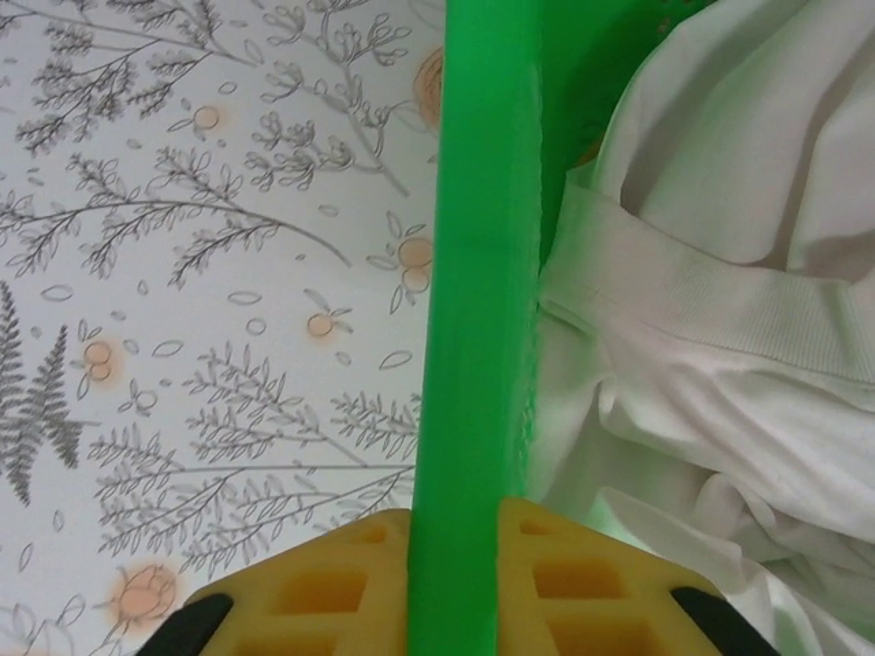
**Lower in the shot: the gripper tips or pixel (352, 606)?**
pixel (352, 606)

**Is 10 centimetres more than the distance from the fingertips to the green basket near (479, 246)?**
yep

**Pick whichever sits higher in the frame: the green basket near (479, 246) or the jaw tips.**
the green basket near (479, 246)

